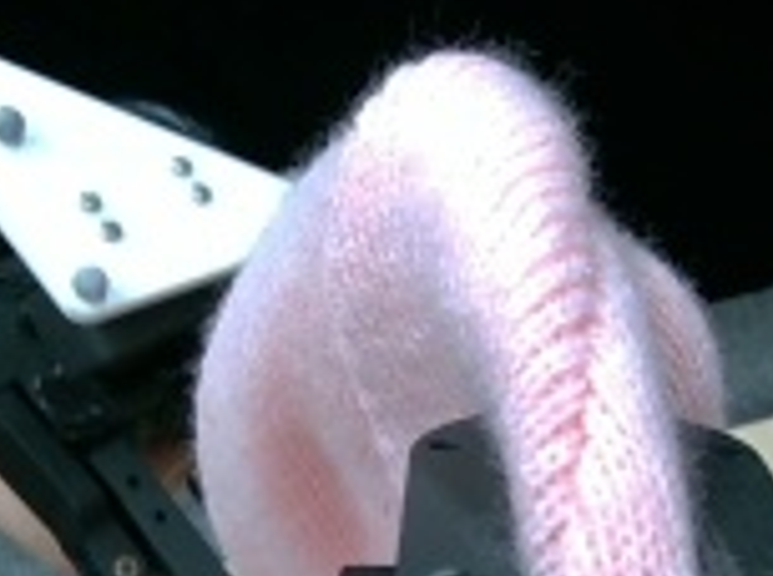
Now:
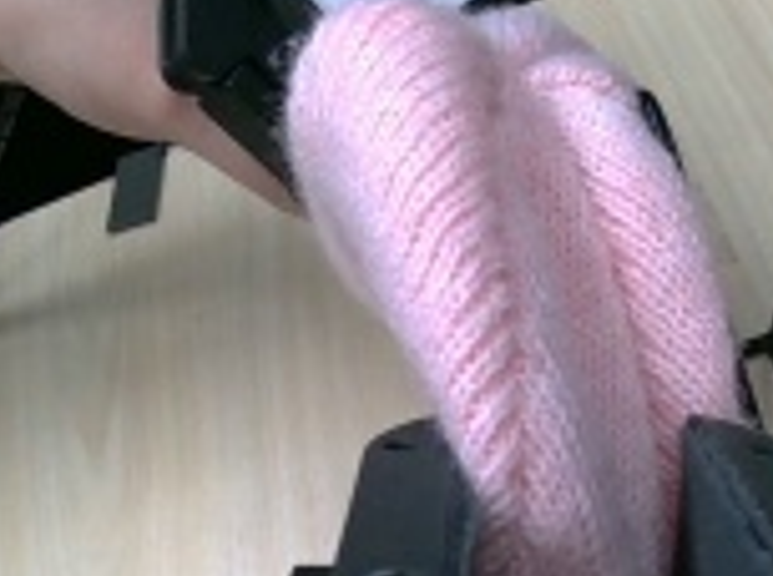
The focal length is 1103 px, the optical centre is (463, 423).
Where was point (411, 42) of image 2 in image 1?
moved
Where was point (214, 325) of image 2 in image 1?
out of view
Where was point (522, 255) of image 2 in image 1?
moved
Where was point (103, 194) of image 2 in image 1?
out of view
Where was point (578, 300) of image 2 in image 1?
moved
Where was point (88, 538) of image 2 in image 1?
out of view
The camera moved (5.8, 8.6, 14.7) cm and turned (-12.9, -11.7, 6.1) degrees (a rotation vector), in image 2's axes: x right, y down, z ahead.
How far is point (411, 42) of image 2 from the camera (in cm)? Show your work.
Same point in image 1: it moved, so can't triangulate
Depth ≈ 12.5 cm
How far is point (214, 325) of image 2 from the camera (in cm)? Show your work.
Same point in image 1: out of view, so can't triangulate
Depth ≈ 39.2 cm
